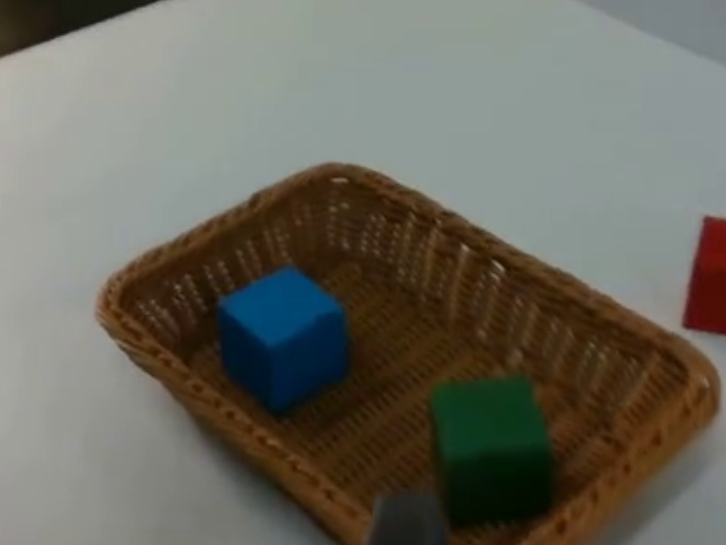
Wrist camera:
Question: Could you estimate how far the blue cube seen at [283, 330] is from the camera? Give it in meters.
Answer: The blue cube seen at [283, 330] sits about 0.588 m away.

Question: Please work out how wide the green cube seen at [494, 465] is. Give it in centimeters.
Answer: Close to 5.2 cm.

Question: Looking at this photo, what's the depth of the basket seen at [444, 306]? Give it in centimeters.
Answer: Roughly 66.0 cm from the viewpoint.

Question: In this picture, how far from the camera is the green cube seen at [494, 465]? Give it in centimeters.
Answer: Maybe 52.0 cm.

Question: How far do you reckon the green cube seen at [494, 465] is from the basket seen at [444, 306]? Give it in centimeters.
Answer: Estimated: 15.6 cm.

